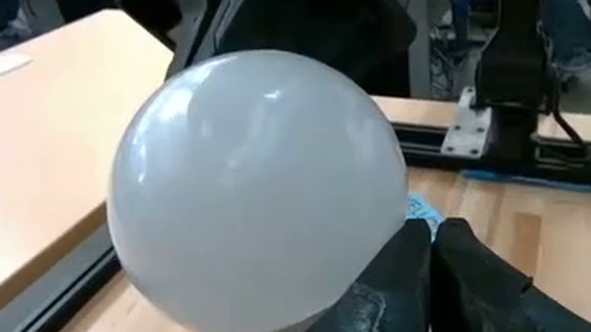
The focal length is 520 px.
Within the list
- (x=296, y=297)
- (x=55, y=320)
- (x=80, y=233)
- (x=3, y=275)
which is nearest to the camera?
(x=296, y=297)

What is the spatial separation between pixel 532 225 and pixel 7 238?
0.603 m

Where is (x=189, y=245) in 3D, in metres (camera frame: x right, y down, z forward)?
(-0.022, 0.016, 0.114)

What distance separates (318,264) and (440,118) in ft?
2.075

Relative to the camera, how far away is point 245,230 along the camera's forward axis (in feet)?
0.368

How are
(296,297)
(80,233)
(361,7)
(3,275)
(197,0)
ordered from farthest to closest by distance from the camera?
(80,233) → (3,275) → (197,0) → (361,7) → (296,297)

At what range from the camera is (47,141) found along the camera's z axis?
89.1 centimetres

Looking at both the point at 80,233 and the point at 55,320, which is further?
the point at 80,233

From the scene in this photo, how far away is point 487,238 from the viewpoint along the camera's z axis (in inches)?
19.76

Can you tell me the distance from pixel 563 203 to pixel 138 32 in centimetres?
115.8

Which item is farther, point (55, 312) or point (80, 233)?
point (80, 233)

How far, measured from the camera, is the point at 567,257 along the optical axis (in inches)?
18.13

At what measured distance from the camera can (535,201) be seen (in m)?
0.538

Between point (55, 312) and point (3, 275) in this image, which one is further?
point (3, 275)

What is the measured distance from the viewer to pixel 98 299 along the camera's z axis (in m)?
0.533

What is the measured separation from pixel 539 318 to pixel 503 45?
1.637 ft

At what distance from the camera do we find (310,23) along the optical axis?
16.7 cm

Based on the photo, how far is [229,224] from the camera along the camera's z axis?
11.2 centimetres

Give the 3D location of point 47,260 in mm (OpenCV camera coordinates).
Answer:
(-281, 109, 649)

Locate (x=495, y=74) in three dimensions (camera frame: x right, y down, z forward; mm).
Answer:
(212, -98, 521)

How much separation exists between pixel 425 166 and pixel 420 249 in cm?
55.7

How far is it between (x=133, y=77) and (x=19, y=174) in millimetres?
361

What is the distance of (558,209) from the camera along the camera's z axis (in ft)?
1.702
